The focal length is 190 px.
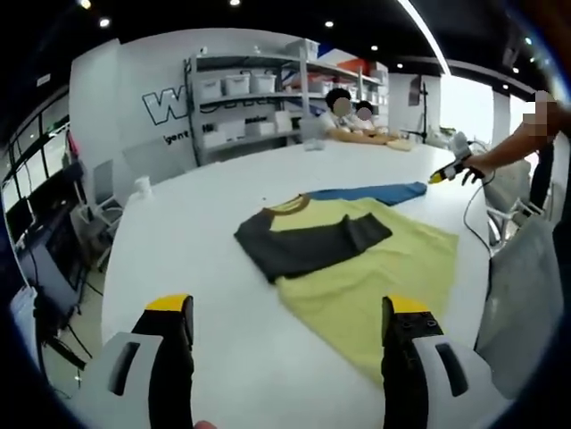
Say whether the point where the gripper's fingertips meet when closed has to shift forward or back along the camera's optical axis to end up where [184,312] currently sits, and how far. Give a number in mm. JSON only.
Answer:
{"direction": "back", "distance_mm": 42}

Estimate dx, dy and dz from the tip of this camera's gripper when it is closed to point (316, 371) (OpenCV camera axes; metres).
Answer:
(0.033, 0.127, 0.034)

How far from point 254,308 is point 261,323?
2.8 cm

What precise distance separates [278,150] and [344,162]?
1.489 ft

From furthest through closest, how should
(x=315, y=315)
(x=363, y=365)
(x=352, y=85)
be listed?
1. (x=352, y=85)
2. (x=315, y=315)
3. (x=363, y=365)

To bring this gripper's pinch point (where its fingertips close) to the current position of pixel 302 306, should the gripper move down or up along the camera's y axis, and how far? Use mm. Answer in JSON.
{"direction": "down", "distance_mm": 75}

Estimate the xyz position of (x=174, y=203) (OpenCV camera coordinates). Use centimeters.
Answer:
(-39.6, -3.7, 56.9)

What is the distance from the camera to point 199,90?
1551 millimetres

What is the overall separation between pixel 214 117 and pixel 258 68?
109.3 centimetres

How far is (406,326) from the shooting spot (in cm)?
6.7

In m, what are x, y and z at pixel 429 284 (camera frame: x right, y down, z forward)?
(0.233, 0.117, 0.234)

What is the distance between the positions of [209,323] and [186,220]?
33.0 cm

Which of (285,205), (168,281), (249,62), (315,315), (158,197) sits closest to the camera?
(315,315)

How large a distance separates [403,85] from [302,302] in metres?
6.48

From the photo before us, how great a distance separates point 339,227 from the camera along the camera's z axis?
1.282ft

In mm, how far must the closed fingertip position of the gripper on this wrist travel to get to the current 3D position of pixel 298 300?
141

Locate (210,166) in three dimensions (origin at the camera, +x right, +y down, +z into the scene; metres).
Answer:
(-0.422, -0.253, 0.931)

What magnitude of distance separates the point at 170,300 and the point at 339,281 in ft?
0.79

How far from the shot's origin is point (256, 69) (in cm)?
229.6

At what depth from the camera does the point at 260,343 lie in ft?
0.64

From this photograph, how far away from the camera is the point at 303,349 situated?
0.19 m

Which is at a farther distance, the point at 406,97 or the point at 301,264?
the point at 406,97

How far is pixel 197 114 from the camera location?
5.307 feet

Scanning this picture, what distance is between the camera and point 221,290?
269mm

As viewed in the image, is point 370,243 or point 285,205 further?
point 285,205

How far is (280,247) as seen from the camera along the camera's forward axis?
0.34 metres

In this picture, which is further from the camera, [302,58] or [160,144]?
[302,58]
